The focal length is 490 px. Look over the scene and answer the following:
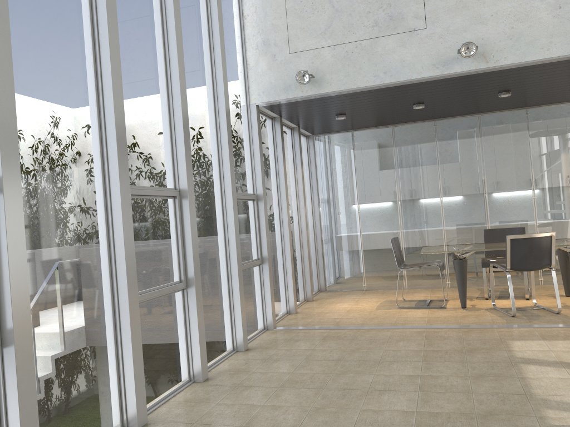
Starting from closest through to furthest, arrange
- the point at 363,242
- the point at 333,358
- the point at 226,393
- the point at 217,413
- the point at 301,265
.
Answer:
the point at 217,413 < the point at 226,393 < the point at 333,358 < the point at 301,265 < the point at 363,242

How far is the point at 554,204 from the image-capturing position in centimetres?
739

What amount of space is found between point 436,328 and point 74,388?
3736 mm

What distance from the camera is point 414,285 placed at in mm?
8041

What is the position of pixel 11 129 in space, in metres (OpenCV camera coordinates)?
(-1.36, -0.42, 2.45)

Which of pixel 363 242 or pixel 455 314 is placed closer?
pixel 455 314

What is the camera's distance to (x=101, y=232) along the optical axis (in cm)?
321

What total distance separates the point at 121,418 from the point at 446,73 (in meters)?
4.44

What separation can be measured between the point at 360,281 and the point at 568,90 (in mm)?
4093

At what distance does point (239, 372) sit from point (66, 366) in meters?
1.76

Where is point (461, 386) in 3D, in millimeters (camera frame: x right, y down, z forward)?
(1265, 1245, 3544)

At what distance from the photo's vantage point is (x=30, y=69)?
9.02ft

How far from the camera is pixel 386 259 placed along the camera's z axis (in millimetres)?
8161

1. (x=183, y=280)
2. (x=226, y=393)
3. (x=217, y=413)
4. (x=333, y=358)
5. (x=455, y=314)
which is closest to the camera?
(x=217, y=413)

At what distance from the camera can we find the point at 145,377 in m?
3.54

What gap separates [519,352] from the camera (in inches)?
167

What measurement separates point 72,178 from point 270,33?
3582 millimetres

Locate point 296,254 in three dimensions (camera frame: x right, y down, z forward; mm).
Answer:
(171, 613, 7391)

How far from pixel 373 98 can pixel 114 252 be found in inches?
156

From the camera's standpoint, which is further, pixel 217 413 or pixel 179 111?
pixel 179 111

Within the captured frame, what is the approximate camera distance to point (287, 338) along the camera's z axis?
538 centimetres

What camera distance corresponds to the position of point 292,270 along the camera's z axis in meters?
6.75

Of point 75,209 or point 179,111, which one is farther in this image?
point 179,111
